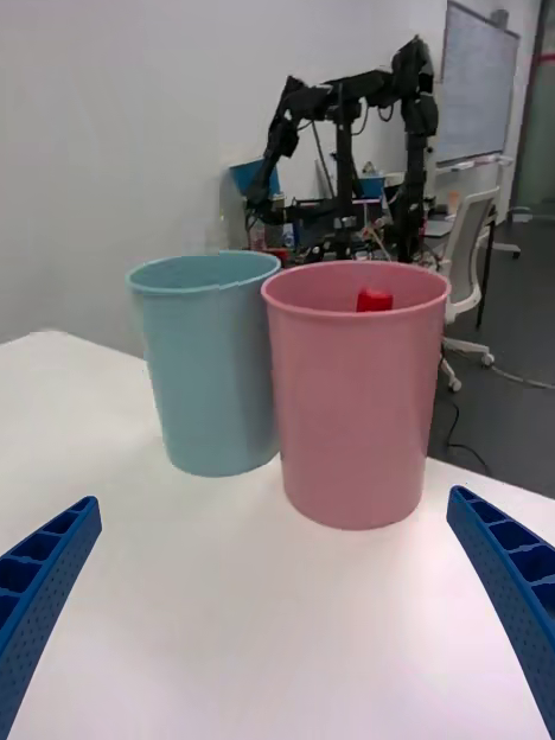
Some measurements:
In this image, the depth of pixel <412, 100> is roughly 80.5 cm.
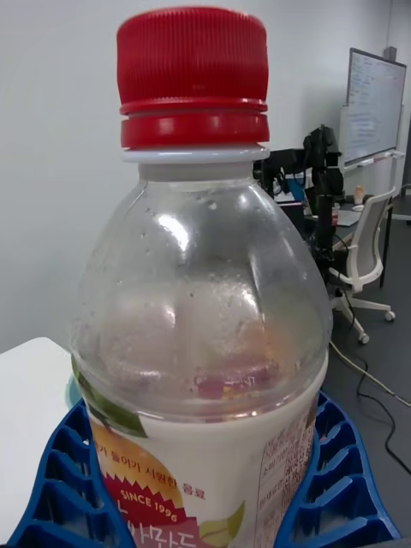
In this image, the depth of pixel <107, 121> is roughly 152.1 cm.
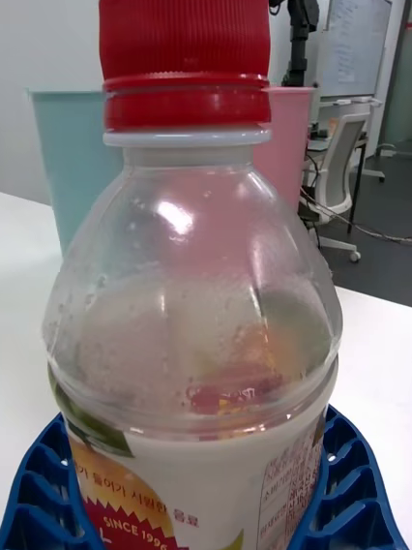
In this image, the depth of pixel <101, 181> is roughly 42.0 cm.
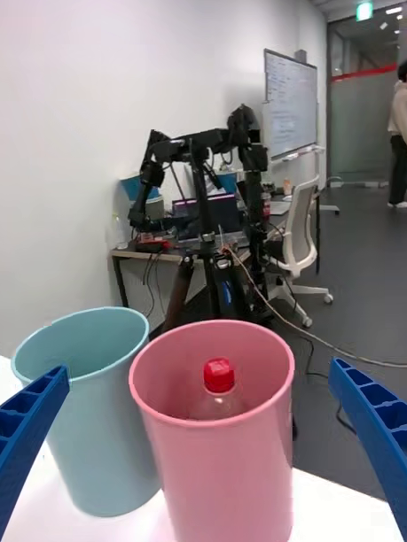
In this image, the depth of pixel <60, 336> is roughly 47.9 cm.
